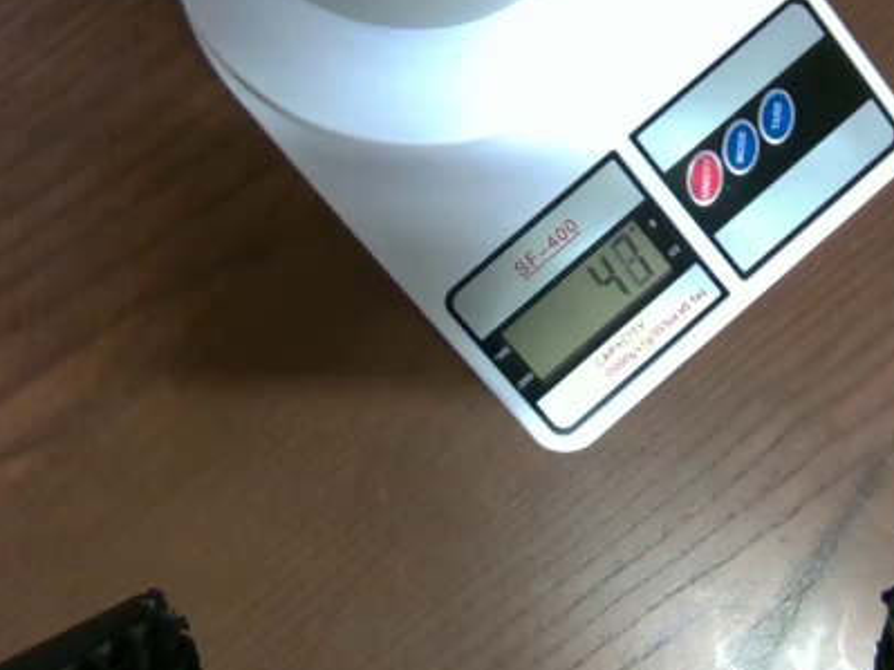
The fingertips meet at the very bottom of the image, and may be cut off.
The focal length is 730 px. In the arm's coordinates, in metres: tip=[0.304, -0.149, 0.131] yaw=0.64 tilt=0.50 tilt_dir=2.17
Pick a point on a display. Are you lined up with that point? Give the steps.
Display: at (592, 290)
Going straight down, the gripper lands at: (526, 513)
Error right in the picture ~ 0.019 m
Error up in the picture ~ 0.068 m
Picture right, in the arm's axes = (cos(yaw), sin(yaw)) = (cos(0.64), sin(0.64)) = (0.802, 0.597)
Picture up, in the arm's axes = (-sin(yaw), cos(yaw)) = (-0.597, 0.802)
Move = error right * picture right + error up * picture up = 0.019 * (0.802, 0.597) + 0.068 * (-0.597, 0.802) = (-0.025, 0.066) m
New position = tip + move = (0.304, -0.149) + (-0.025, 0.066) = (0.279, -0.083) m
Distance to move = sqrt((-0.025)**2 + 0.066**2) = 0.071 m
Lined up (within 0.02 m)? 0.071 >= 0.02, so no
